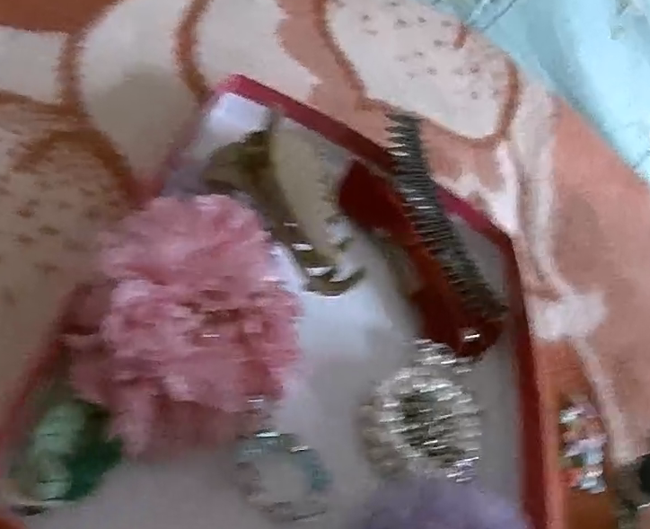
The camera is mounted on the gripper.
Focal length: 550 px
Q1. Which one is less deep in the scene, the spot at (364, 516) or the spot at (502, 142)? Reply in plain English.
A1. The spot at (364, 516), it seems.

Q2. Given 20 inches, is the spot at (285, 57) nearer the camera than that? Answer yes or no.
A2. Yes.

Q3. Find the real distance, not the image one, between the spot at (340, 73) and the spot at (502, 142). Reply in plain English.
A3. I get 7.1 inches.

Q4. Quick one: the spot at (340, 73) or the spot at (494, 358), which is farther out from the camera? Reply in plain English.
A4. the spot at (340, 73)

Q5. what is distance of the spot at (215, 242) to the camera
Reply in plain English.
A5. I'd say 7.4 inches.

Q6. depth of the spot at (461, 248)
Reply in plain English.
A6. Maybe 13.6 inches.

